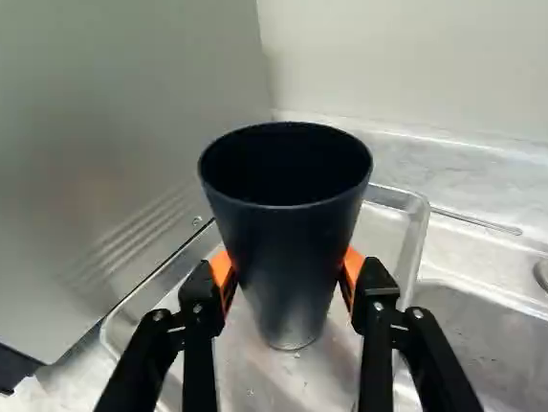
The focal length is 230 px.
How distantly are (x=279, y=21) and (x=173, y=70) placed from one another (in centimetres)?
20.5

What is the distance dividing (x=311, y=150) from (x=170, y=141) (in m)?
0.152

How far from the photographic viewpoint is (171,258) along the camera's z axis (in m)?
0.265

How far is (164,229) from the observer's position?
247 mm

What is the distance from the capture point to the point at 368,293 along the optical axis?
0.114 m

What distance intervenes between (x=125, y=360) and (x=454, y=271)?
0.978 ft

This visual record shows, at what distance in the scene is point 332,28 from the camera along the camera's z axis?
11.45 inches

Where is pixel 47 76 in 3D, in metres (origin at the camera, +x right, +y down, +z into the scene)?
(-0.137, -0.079, 0.142)

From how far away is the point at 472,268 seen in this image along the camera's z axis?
0.240 m

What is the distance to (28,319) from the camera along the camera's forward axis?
16.7 centimetres

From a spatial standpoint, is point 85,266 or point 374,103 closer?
point 85,266

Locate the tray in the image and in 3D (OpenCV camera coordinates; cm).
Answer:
(418,230), at (16.7, 2.8, 25.5)

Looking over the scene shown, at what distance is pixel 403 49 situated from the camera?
263 mm

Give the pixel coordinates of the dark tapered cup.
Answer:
(287, 230)

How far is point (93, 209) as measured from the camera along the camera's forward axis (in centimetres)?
18.5

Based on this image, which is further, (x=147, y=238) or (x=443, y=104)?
(x=443, y=104)

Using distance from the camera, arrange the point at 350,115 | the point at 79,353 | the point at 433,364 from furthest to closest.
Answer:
the point at 350,115 > the point at 79,353 > the point at 433,364

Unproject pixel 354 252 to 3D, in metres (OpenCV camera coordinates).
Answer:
(0.054, 0.031, 0.151)

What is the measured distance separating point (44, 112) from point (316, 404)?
0.890 feet
